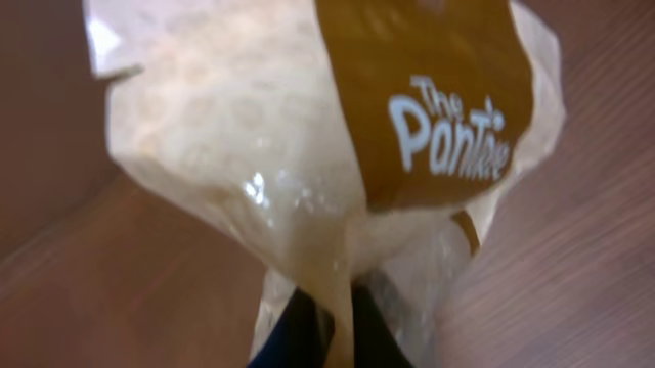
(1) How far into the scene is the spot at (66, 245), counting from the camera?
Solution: About 0.465 m
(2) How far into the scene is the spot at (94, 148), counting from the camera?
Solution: About 0.420 m
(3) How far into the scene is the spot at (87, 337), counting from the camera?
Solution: About 0.428 m
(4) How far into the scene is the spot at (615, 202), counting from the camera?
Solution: About 0.310 m
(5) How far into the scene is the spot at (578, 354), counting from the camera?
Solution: About 0.297 m
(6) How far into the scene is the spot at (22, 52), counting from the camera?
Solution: About 0.328 m
